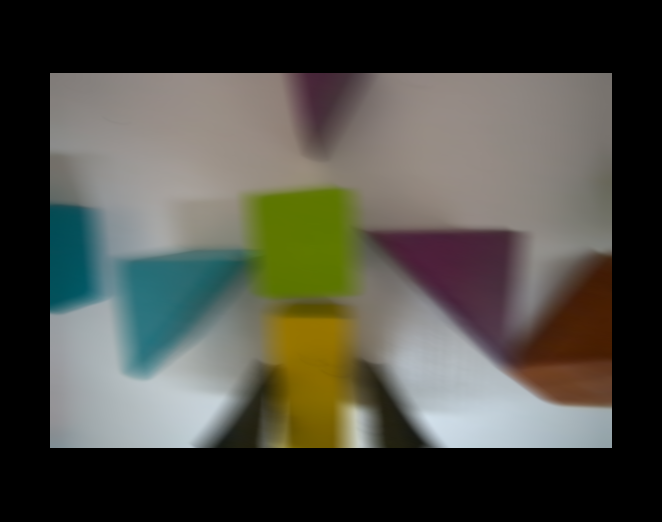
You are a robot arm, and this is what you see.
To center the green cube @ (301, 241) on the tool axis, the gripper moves 1 cm to the left and 6 cm up.
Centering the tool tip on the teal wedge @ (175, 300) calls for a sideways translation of 5 cm to the left.
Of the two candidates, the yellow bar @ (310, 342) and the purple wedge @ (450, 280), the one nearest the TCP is the yellow bar.
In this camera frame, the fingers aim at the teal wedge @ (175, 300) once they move up.
